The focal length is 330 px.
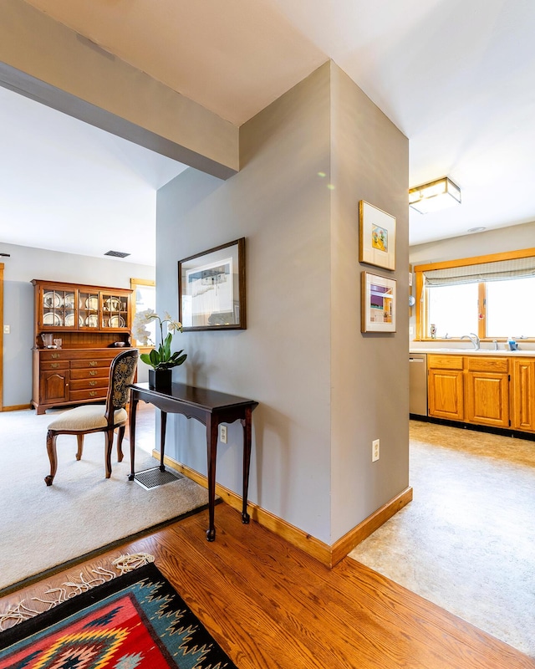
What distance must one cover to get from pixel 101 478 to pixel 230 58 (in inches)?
113

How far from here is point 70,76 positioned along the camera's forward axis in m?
1.49

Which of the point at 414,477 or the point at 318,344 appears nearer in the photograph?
the point at 318,344

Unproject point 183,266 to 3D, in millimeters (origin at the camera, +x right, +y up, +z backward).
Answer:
(-676, 548, -2676)

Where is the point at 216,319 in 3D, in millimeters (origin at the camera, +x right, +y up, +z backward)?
(-355, 108, -2332)

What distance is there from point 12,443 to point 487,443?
489 centimetres

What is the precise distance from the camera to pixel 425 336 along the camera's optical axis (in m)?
4.90

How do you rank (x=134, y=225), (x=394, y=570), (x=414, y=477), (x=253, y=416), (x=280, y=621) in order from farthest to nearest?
(x=134, y=225), (x=414, y=477), (x=253, y=416), (x=394, y=570), (x=280, y=621)

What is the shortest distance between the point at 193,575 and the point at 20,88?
232cm

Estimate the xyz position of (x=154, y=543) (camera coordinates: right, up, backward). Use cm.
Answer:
(-60, -112, -177)

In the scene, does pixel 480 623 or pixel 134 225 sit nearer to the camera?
pixel 480 623

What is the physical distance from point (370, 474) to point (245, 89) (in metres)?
2.29

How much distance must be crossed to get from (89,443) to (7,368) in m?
2.49

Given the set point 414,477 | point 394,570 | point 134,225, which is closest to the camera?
point 394,570

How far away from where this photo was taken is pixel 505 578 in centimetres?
154

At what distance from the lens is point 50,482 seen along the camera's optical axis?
2.45 meters

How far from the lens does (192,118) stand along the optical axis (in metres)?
1.95

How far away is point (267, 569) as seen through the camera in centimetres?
158

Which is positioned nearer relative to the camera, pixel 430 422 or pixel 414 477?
pixel 414 477

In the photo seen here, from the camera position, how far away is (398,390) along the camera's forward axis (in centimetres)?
214

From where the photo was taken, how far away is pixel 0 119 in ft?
6.91

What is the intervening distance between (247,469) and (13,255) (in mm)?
5093

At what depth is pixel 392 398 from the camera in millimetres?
2094
